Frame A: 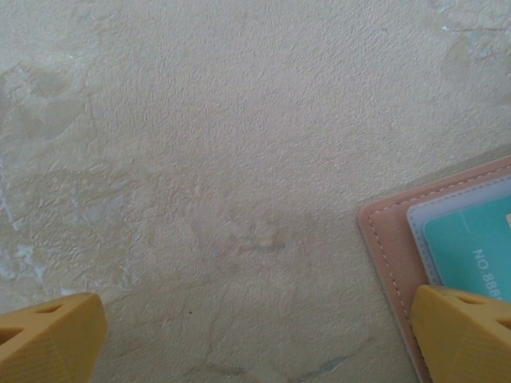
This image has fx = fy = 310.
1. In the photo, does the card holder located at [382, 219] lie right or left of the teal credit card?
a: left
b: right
a
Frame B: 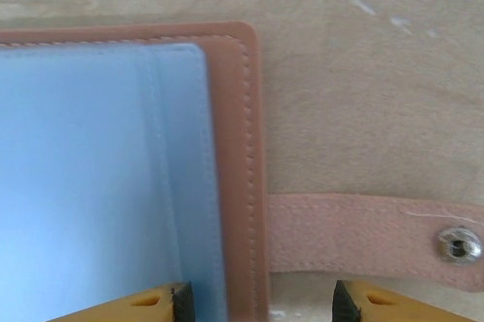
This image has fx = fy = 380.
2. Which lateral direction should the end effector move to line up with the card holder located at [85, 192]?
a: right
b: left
b
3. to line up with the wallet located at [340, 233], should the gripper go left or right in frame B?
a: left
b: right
b
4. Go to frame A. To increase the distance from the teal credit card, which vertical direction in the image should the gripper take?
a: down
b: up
a
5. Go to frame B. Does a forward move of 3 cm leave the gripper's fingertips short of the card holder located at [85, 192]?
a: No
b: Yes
a
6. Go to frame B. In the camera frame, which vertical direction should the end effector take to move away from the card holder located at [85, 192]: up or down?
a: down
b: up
a
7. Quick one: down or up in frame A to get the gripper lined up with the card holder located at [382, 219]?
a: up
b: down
a
